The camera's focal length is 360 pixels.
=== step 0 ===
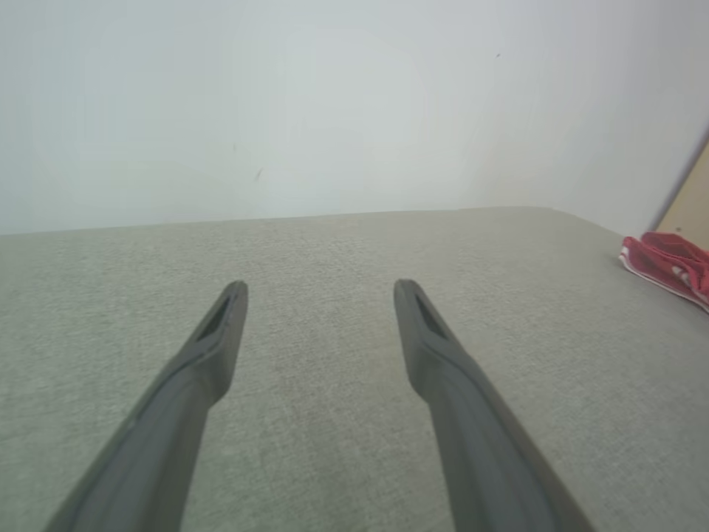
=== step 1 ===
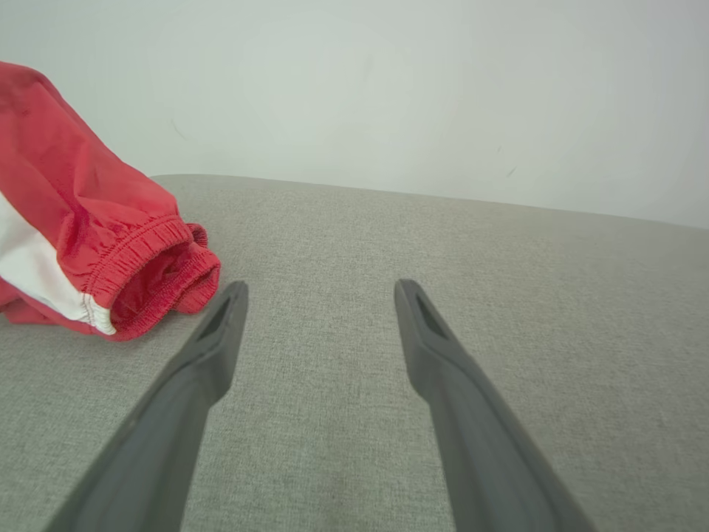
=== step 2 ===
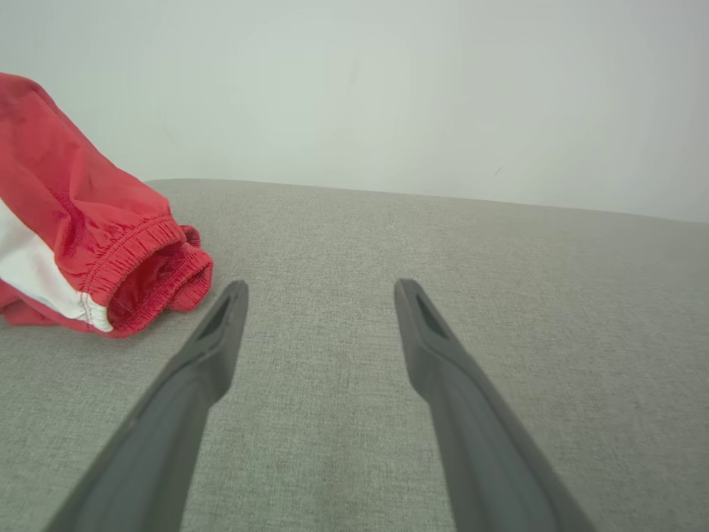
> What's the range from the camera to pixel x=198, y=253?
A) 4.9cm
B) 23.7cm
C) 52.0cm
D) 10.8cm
B) 23.7cm
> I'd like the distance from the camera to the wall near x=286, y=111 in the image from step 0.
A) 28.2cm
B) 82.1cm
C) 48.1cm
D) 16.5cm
C) 48.1cm
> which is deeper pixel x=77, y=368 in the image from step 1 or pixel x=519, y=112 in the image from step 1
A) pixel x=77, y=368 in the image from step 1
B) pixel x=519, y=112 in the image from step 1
B) pixel x=519, y=112 in the image from step 1
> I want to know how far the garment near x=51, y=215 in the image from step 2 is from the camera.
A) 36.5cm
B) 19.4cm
B) 19.4cm
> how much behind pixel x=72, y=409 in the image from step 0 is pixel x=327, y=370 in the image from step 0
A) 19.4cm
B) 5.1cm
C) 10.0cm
B) 5.1cm
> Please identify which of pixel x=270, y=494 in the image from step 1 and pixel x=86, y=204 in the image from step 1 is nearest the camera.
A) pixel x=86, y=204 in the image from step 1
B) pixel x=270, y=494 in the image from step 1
B) pixel x=270, y=494 in the image from step 1
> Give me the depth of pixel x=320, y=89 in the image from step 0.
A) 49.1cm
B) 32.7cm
A) 49.1cm
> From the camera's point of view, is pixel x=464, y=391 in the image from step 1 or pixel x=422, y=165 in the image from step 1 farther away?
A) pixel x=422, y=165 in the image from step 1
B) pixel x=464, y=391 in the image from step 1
A) pixel x=422, y=165 in the image from step 1
